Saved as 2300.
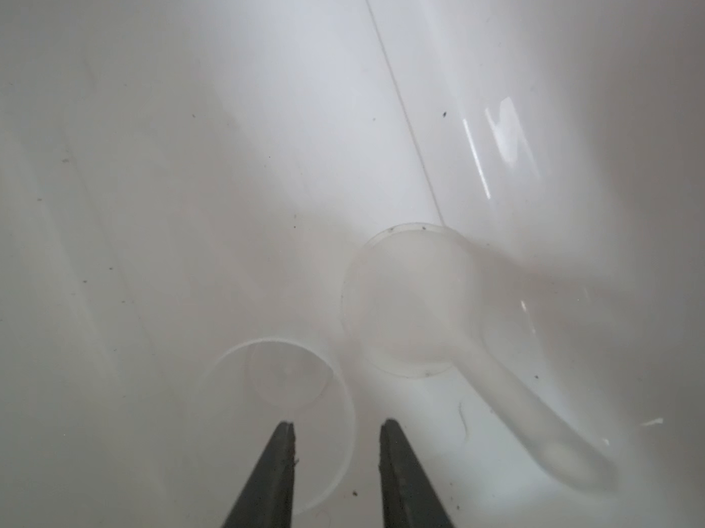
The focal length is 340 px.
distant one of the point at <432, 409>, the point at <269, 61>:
the point at <432, 409>
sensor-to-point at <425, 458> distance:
16.3 cm
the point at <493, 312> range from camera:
15.2 cm
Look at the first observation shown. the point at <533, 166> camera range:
14.4 cm
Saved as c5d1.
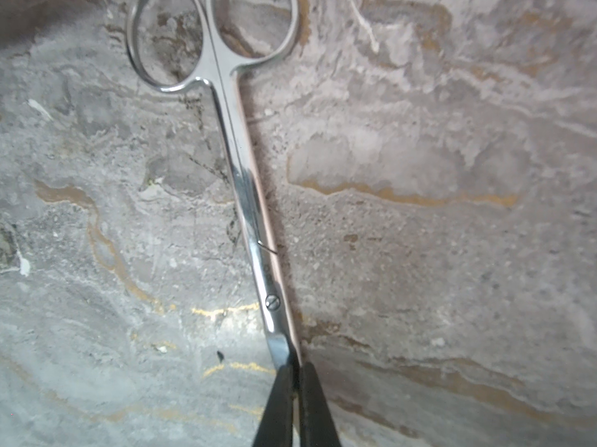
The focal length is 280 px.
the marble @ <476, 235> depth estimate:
8.3 cm
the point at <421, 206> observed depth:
8.5 cm
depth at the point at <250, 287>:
10.1 cm
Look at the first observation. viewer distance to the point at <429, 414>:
15.9 cm
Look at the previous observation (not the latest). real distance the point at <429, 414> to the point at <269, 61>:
15.9 cm
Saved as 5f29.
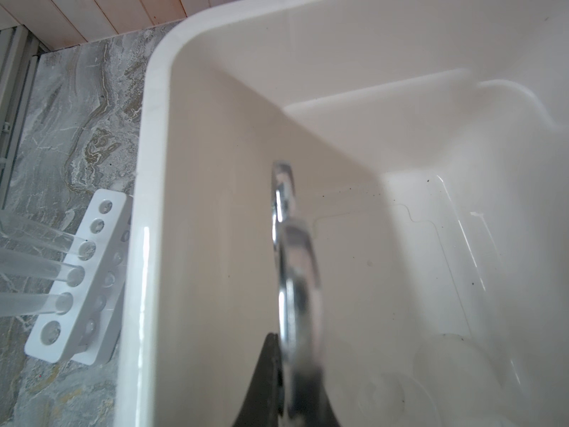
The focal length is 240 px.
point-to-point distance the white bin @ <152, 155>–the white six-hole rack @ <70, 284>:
19.2 cm
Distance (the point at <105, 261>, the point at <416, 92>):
28.4 cm
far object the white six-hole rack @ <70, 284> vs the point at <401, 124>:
the white six-hole rack @ <70, 284>
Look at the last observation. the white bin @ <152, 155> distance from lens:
9.9 cm
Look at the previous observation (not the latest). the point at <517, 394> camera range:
8.7 cm
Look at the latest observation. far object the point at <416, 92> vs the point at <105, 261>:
the point at <105, 261>
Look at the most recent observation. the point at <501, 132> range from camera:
16.0 cm
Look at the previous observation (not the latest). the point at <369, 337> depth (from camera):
9.4 cm
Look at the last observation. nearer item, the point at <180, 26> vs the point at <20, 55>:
the point at <180, 26>
